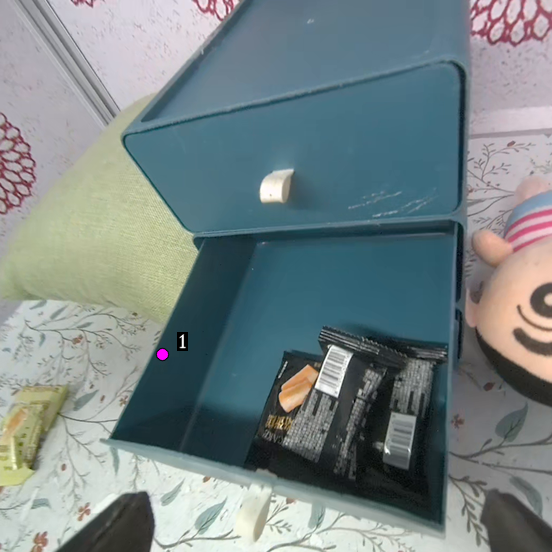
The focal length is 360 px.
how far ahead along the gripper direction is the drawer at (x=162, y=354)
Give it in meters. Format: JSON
{"answer_m": 0.138}

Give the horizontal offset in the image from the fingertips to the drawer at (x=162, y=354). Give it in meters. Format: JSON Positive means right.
{"right_m": -0.104}

